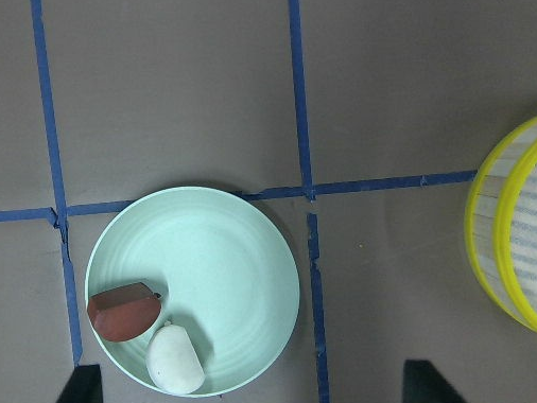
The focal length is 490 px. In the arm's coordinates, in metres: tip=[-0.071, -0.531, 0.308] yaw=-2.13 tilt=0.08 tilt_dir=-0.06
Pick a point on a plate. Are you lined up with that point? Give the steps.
Plate: pixel (219, 262)
Where the gripper would land: (239, 246)
Gap right in the picture ~ -0.020 m
Gap up in the picture ~ -0.016 m
Picture right, in the arm's axes = (cos(yaw), sin(yaw)) = (cos(-2.13), sin(-2.13)) = (-0.531, -0.848)
Picture up, in the arm's axes = (-sin(yaw), cos(yaw)) = (0.848, -0.531)
Move = gap right * picture right + gap up * picture up = -0.020 * (-0.531, -0.848) + (-0.016) * (0.848, -0.531) = (-0.003, 0.025) m
New position = tip + move = (-0.071, -0.531) + (-0.003, 0.025) = (-0.074, -0.506) m
Distance to move = sqrt((-0.003)**2 + 0.025**2) = 0.025 m
Lined up (within 0.02 m)? 0.025 >= 0.02, so no
